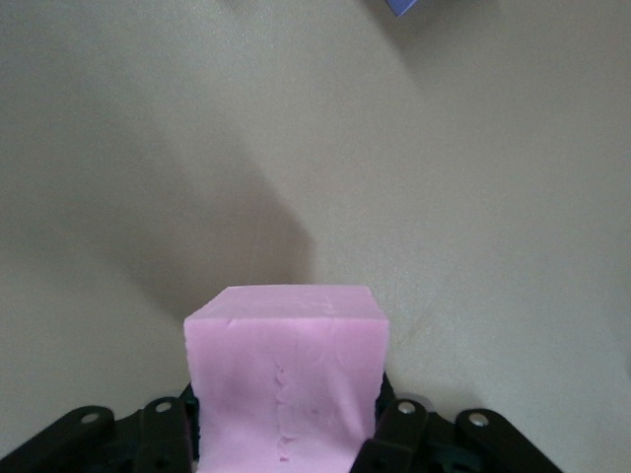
[request] Q: distance between the carried block at column 287, row 385 and point column 278, row 362? Answer in cm.
[reply] 0.9 centimetres
[request] From the camera, how far is point column 425, row 93? Answer in cm.
[reply] 20.9 centimetres
[request] What's the camera-distance offset of point column 113, row 33 beyond the carried block at column 287, row 385? Answer in cm.
[reply] 6.1 centimetres
[request] Estimate depth: point column 278, row 362. Answer in cm.
[reply] 11.8 centimetres
[request] how much further back is point column 468, row 97 compared to point column 85, row 97
Answer in cm.
[reply] 3.0 centimetres
